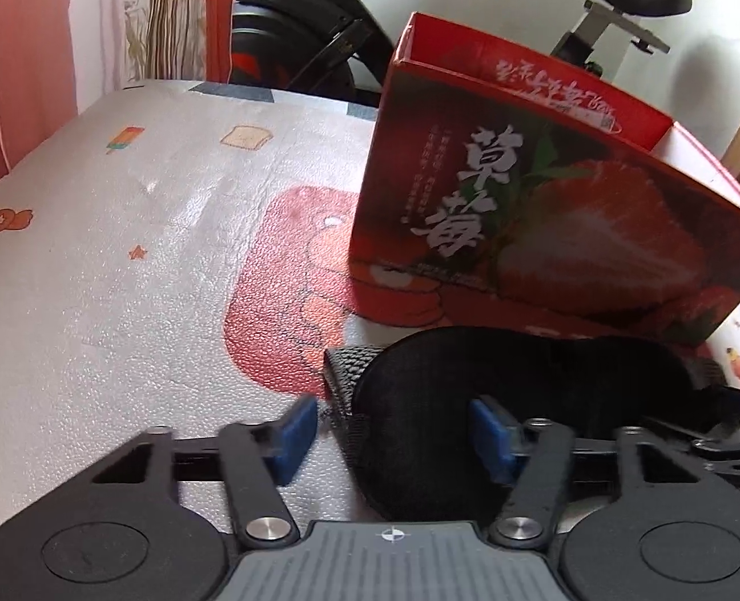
(1) How long would a straight line from the table at pixel x=115, y=282 to the exercise bike at pixel x=310, y=31 be, in centimetres? Just the number.
Solution: 69.8
(2) What's the depth to the point at x=398, y=93, in centimetres? Just the number.
Solution: 18.8
(3) Need depth of the open red strawberry box at pixel x=544, y=226 from the camera. Answer in centimetres. Just the number.
Solution: 22.8
(4) Camera distance of the table at pixel x=115, y=282, in centimetres? Just the number.
Solution: 21.5
(5) I'd like the distance from the camera to the grey knitted cloth at pixel x=346, y=368. Answer in centimetres. Just the number.
Solution: 19.2
